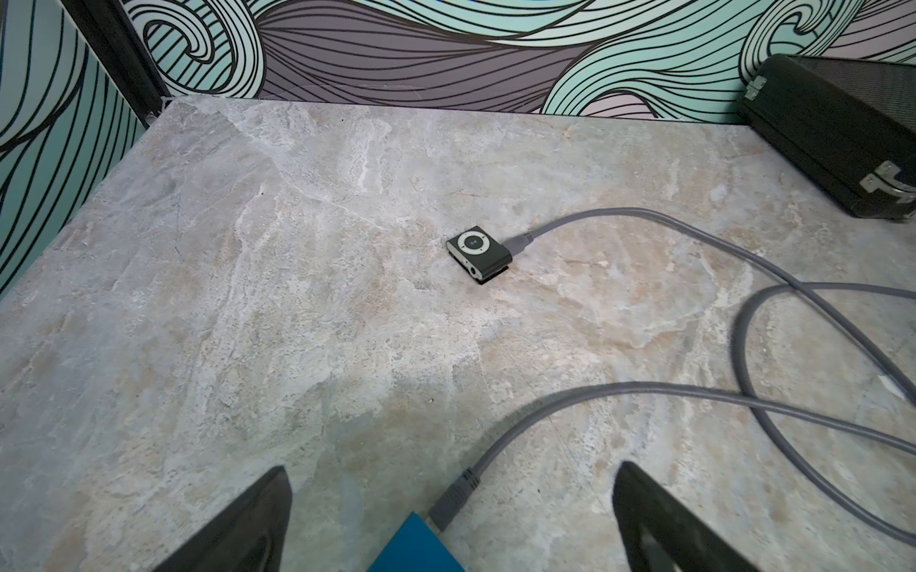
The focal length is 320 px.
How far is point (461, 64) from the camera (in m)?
0.362
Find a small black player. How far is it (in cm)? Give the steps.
Pixel: (475, 249)
Endpoints: (461, 233), (499, 273)
Size in the image = √((499 - 461)² + (273 - 233)²) = 55 px
True size ≈ 4.1 cm
Distance from the camera = focal length · true size / size in the image = 320 · 4.1 / 55 = 23.9 cm
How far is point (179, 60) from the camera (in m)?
0.334
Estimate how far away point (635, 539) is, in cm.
8.4
